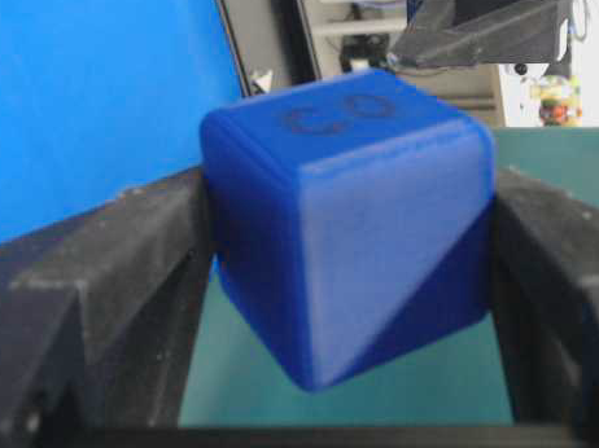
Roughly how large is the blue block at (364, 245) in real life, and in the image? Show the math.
Physical span ~ 5.2 cm
Opposite edges: (325, 82), (392, 357)
Apparent span = sqrt((392 - 325)**2 + (357 - 82)**2) = 283 px
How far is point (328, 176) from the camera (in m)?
0.130
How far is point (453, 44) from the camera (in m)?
0.275
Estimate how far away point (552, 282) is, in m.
0.103
